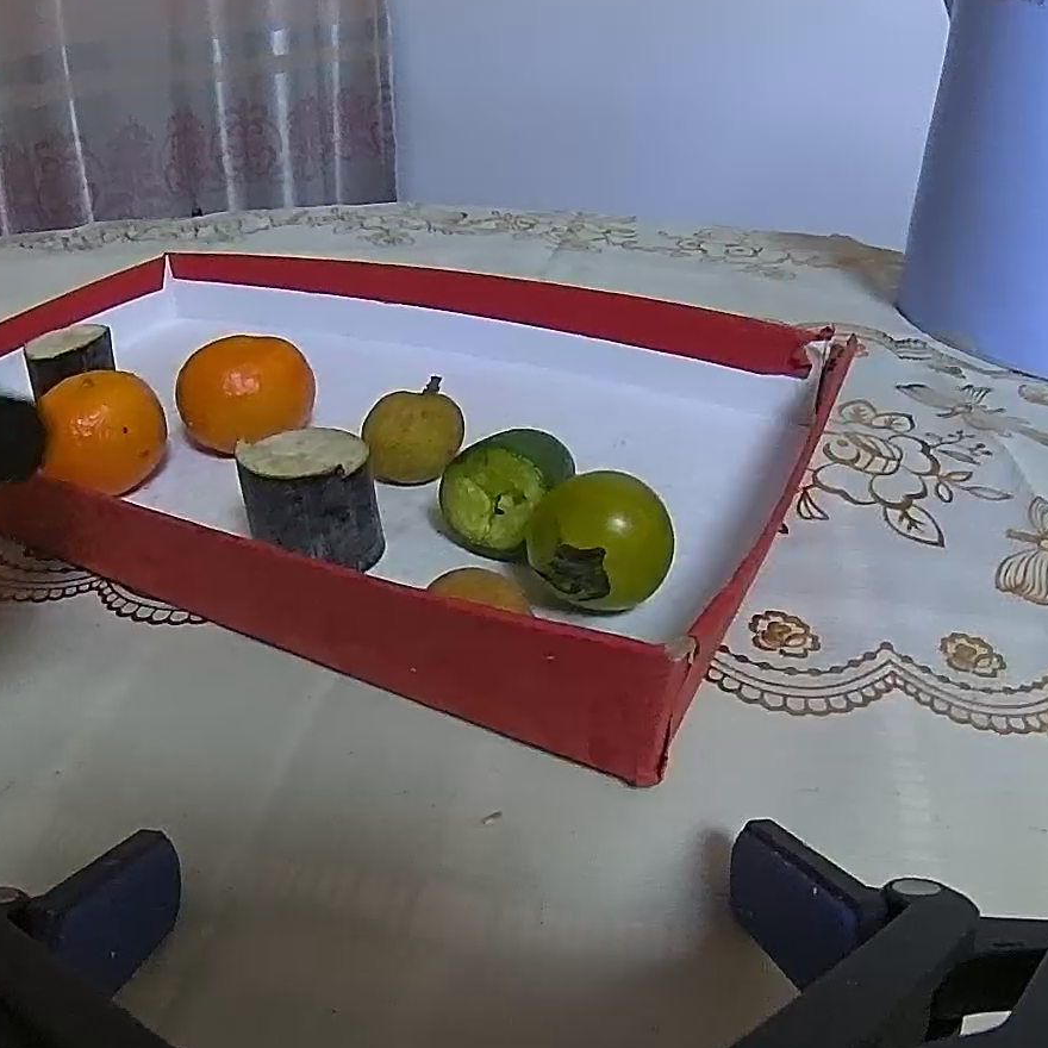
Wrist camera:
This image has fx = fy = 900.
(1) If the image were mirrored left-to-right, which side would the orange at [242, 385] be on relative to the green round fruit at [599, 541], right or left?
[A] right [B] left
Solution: A
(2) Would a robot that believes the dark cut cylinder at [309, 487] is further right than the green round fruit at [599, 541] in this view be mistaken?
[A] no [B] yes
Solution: B
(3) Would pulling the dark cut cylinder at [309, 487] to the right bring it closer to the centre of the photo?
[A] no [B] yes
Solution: B
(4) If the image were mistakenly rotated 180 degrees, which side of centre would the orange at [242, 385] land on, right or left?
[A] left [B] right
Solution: B
